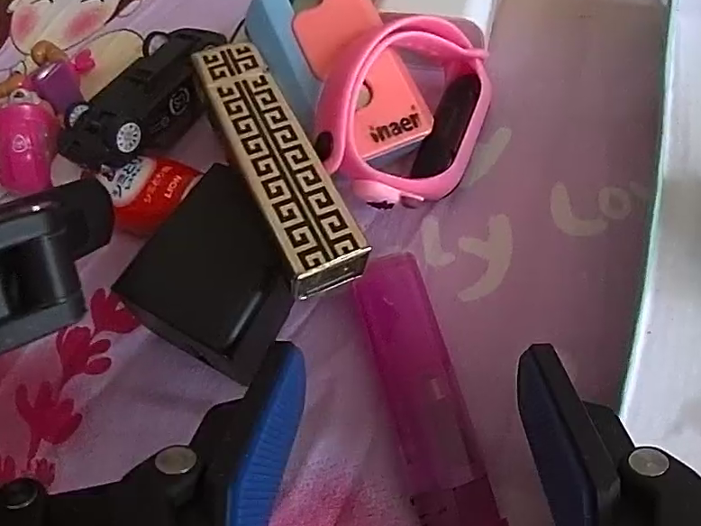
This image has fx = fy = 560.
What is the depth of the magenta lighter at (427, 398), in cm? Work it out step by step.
Real size ~ 1.9 cm
Edges: (387, 412), (460, 387)
Size in pixels = sqrt((460 - 387)**2 + (412 - 387)**2) = 77 px
Distance from the camera = focal length * real size / size in pixels = 560 * 1.9 / 77 = 13.8 cm
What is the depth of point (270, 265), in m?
0.14
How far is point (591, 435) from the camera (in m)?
0.08
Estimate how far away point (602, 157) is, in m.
0.17
